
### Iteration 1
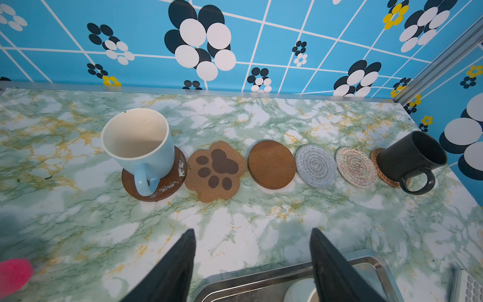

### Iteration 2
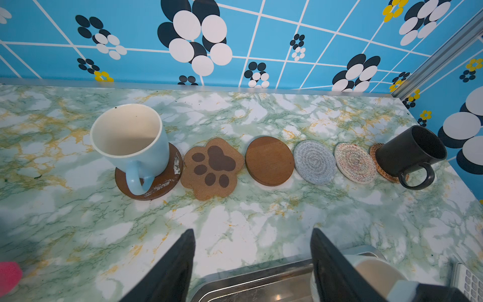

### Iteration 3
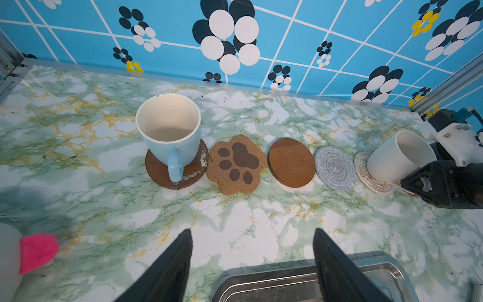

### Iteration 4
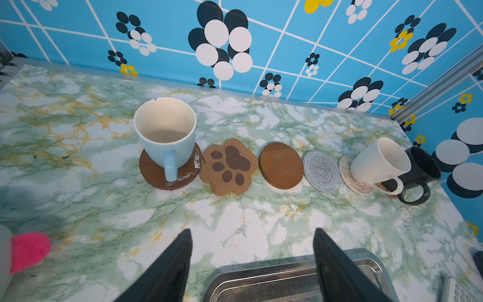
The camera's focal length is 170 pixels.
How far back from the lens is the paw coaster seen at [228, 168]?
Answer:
Approximately 14.4 inches
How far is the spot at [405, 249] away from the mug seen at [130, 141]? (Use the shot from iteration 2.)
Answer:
Approximately 21.9 inches
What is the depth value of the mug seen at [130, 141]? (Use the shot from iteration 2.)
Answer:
Approximately 11.1 inches
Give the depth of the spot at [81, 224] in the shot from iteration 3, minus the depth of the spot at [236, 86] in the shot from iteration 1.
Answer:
-10.1 inches
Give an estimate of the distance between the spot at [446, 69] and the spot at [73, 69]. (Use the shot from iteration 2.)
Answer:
Approximately 42.0 inches
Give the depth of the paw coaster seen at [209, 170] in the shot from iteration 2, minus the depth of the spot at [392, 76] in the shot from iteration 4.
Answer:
-8.5 inches
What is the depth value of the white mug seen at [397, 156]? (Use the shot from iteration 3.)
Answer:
Approximately 13.2 inches
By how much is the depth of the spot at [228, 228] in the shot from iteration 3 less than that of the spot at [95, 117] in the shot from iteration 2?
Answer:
2.7 inches
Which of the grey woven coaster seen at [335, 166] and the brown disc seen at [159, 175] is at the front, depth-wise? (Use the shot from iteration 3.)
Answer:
The brown disc
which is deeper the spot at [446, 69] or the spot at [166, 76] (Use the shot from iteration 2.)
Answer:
The spot at [446, 69]
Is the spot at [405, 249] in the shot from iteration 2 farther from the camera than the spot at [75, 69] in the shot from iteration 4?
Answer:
No
